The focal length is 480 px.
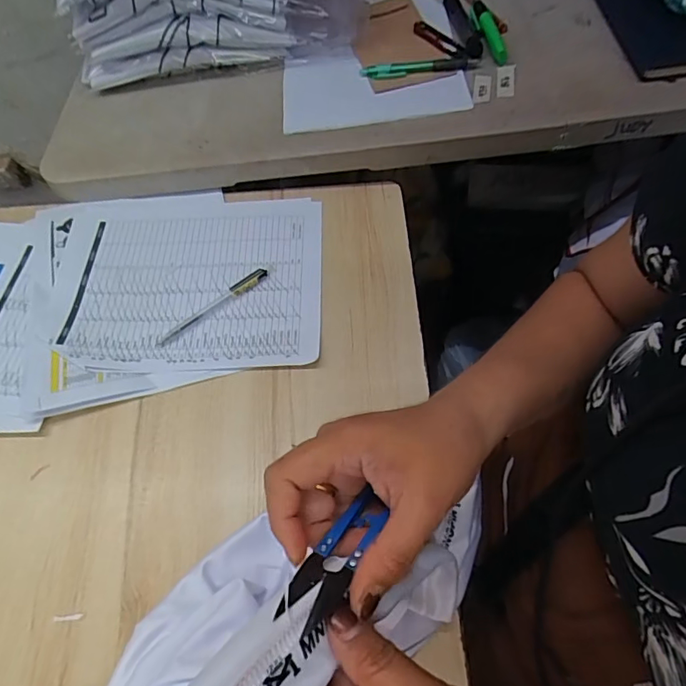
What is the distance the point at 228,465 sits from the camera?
42.4 cm

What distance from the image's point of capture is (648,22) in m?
0.559

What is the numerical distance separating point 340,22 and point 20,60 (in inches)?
33.69

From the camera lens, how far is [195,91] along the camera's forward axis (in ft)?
2.042

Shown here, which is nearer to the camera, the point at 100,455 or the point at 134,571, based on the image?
the point at 134,571

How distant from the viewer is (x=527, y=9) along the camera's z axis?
62.5cm

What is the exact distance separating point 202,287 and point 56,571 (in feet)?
0.936

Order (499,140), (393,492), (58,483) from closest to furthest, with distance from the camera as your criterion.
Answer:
1. (393,492)
2. (58,483)
3. (499,140)

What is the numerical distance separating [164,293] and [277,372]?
0.520ft

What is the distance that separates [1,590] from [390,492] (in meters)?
0.350

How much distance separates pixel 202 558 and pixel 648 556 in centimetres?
30.6

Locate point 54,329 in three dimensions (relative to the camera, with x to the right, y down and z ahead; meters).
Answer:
(-0.289, -0.013, 0.480)

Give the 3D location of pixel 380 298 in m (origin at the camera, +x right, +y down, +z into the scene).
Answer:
(0.039, -0.046, 0.502)

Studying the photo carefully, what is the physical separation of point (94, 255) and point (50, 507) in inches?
10.67

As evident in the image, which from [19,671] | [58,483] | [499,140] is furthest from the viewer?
[499,140]

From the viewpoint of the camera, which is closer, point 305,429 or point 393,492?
point 393,492

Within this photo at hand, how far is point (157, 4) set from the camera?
569 mm

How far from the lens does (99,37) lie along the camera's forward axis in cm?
59.6

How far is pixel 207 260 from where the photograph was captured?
20.87 inches

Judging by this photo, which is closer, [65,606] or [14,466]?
[65,606]

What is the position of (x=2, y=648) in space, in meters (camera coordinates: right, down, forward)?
(-0.254, 0.228, 0.358)

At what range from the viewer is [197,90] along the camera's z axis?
0.621m

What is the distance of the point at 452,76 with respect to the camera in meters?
0.583
